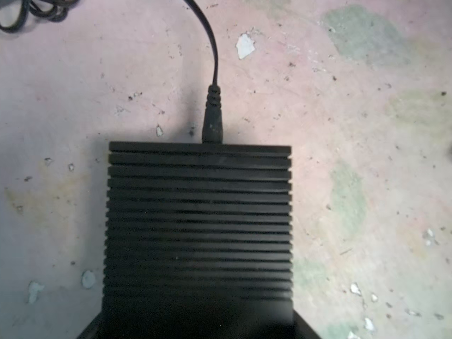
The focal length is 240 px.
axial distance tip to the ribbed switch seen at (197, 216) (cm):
0.7
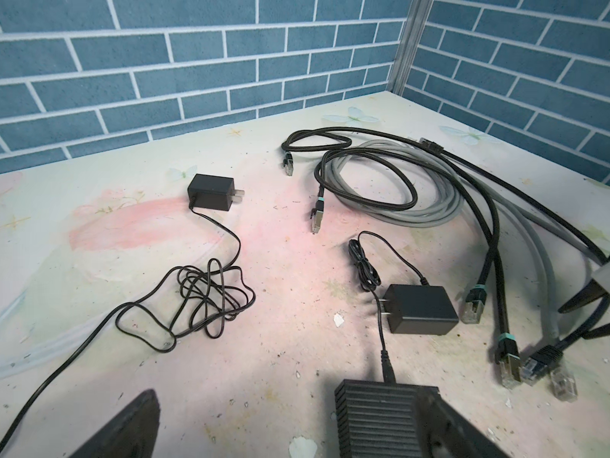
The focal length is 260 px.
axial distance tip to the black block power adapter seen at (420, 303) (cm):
11.5
